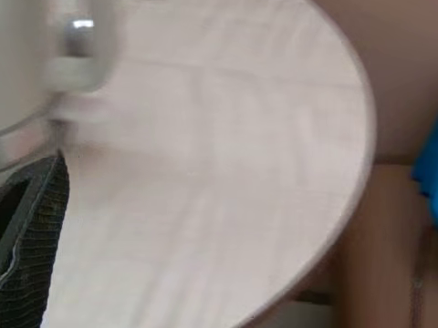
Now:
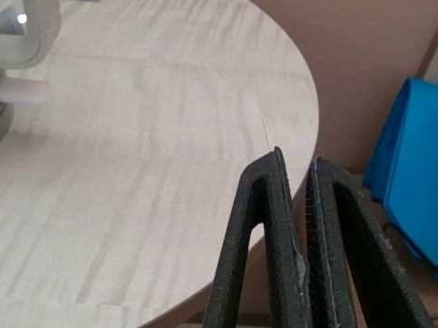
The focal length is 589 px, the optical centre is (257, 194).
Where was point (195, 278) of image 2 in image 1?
[242, 306]
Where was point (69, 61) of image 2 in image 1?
[128, 67]
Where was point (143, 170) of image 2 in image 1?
[196, 190]
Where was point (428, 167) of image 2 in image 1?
out of view
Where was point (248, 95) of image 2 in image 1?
[301, 109]
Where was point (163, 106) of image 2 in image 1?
[217, 119]
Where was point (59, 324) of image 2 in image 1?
out of view
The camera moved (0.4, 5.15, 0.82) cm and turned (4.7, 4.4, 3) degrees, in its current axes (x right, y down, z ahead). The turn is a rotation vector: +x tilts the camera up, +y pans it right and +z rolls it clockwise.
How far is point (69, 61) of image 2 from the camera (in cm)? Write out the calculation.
In image 1: (128, 67)
Lens distortion: small
Corrected for the turn = (128, 67) rotated by (-4.7, -4.4, -3) degrees = (77, 123)
Shift in y = 123 - 61 = 62 px
Pixels from centre = 123 - 194 = -71 px
Depth = (focal length * move down - pixels from centre * move ahead) / shift = (589 * 5.15 - (-71) * 0.82) / 62 = (3033.35 - (-58.22)) / 62 = 3091.57 / 62 = 49.9 cm
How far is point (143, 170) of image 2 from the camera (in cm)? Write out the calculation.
In image 1: (196, 190)
Lens distortion: small
Corrected for the turn = (196, 190) rotated by (-4.7, -4.4, -3) degrees = (151, 243)
Shift in y = 243 - 170 = 73 px
Pixels from centre = 243 - 194 = 49 px
Depth = (focal length * move down - pixels from centre * move ahead) / shift = (589 * 5.15 - 49 * 0.82) / 73 = (3033.35 - 40.18) / 73 = 2993.17 / 73 = 41.0 cm
